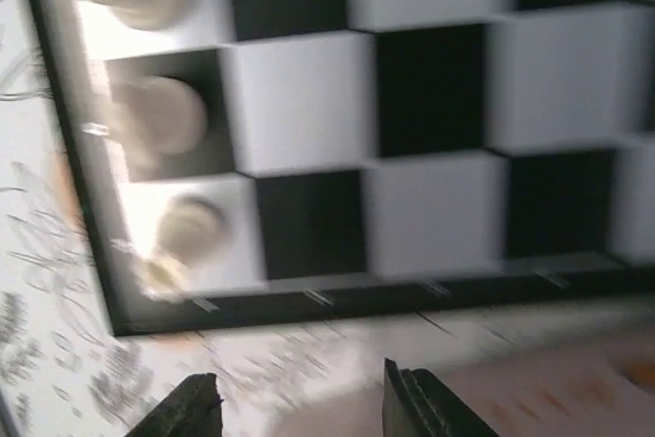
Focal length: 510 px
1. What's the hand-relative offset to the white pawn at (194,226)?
Left: 1.2 inches, then up: 0.5 inches, then forward: 1.8 inches
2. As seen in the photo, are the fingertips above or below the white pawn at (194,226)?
Below
